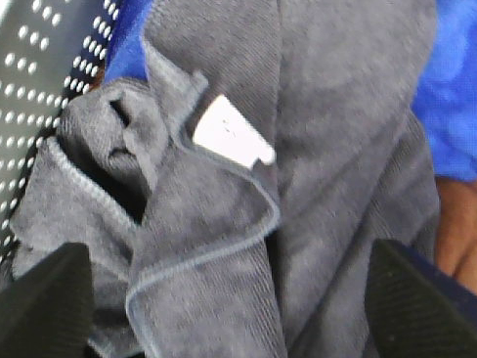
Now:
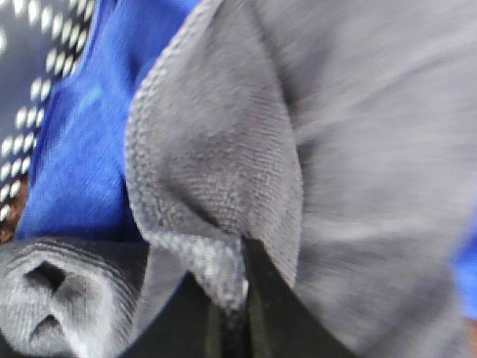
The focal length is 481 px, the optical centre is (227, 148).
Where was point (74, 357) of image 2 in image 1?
[139, 173]
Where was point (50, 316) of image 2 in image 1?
[122, 143]
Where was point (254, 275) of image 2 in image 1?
on the gripper
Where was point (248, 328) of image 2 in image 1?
on the gripper
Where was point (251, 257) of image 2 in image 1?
on the gripper
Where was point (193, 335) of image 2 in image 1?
on the gripper
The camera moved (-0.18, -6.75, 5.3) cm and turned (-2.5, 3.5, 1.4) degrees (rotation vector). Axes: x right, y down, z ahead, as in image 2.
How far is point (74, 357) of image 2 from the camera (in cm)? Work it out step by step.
Same point in image 1: (139, 173)
Lens distortion: small
With the camera's turn undone = (139, 173) rotated by (2.5, -3.5, -1.4) degrees = (109, 155)
Disparity in y = 155 - 357 = -202 px
Pixels from centre = 155 - 148 = 7 px
Depth = (focal length × move down - pixels from centre × move ahead) / disparity = (481 × (-6.75) - 7 × 5.3) / (-202) = (-3246.75 - 37.1) / (-202) = -3283.85 / (-202) = 16.3 cm
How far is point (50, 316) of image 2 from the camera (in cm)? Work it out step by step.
Same point in image 1: (122, 143)
Lens distortion: small
With the camera's turn undone = (122, 143) rotated by (2.5, -3.5, -1.4) degrees = (90, 125)
Disparity in y = 125 - 316 = -191 px
Pixels from centre = 125 - 148 = -23 px
Depth = (focal length × move down - pixels from centre × move ahead) / disparity = (481 × (-6.75) - (-23) × 5.3) / (-191) = (-3246.75 - (-121.9)) / (-191) = -3124.85 / (-191) = 16.4 cm
